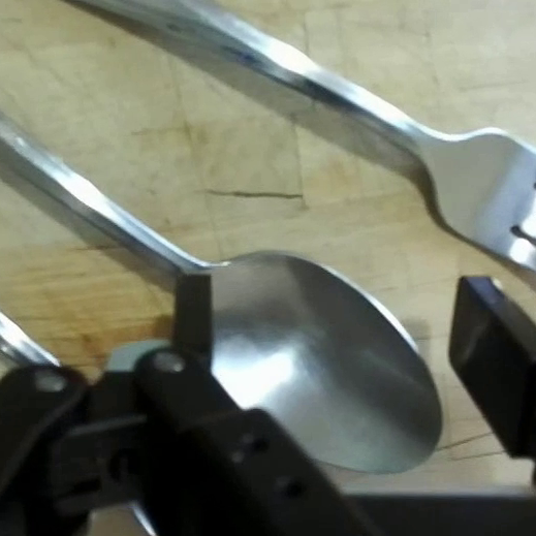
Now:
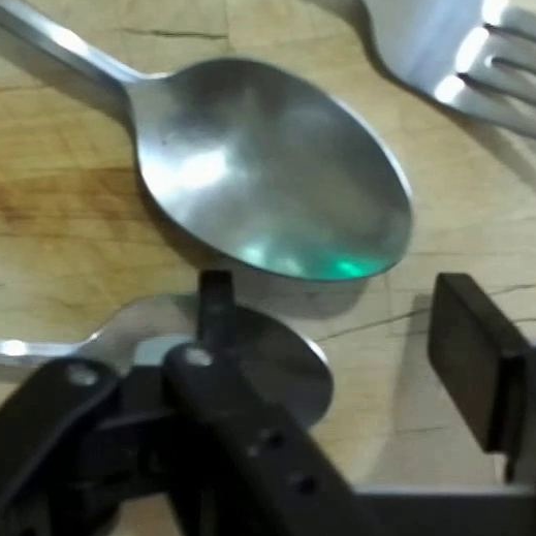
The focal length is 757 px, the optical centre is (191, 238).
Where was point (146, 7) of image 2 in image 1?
[226, 171]
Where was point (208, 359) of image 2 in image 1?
on the gripper
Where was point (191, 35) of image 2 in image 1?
[269, 195]
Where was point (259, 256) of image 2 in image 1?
moved
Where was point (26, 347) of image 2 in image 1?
hidden
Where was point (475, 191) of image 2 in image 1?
hidden
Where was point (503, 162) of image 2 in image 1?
out of view
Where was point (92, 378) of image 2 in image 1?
on the gripper
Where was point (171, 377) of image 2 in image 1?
on the gripper
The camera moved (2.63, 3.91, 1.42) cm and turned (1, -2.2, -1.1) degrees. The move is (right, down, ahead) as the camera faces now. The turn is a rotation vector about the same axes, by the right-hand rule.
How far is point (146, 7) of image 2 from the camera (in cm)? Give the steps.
Match in image 1: (226, 171)
Lens distortion: small
Corrected for the turn = (226, 171) rotated by (-1, 2.2, 1.1) degrees = (256, 185)
Shift in y = 185 - 7 = 178 px
Pixels from centre = 185 - 238 = -53 px
Depth = (focal length * move down - pixels from centre * move ahead) / shift = (757 * 3.91 - (-53) * 1.42) / 178 = (2959.87 - (-75.26)) / 178 = 3035.13 / 178 = 17.1 cm
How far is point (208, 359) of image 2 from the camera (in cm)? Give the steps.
Match in image 1: it moves with the camera, so can't triangulate
Depth by eye ≈ 12.4 cm
